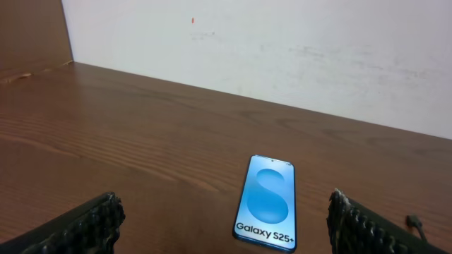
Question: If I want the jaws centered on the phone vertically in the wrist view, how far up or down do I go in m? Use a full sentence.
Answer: Aligning the fingers with the phone, as seen in the wrist camera, takes a vertical move of 0.153 m down.

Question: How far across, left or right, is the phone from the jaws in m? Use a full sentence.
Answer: The lateral offset of the phone from the gripper fingertips is 0.048 m right.

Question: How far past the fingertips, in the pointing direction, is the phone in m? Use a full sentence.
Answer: The along-axis distance from the fingertips to the phone works out to 0.135 m.

